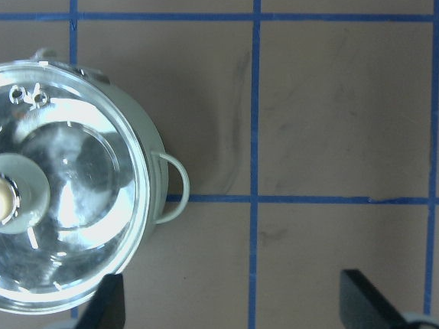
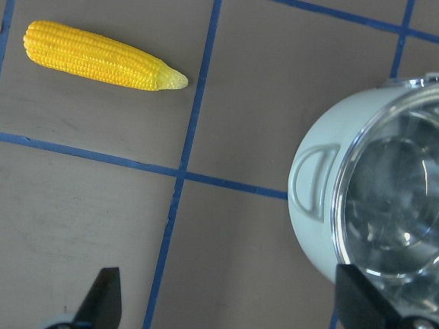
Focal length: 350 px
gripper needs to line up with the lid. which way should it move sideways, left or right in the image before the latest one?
left
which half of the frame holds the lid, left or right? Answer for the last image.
right
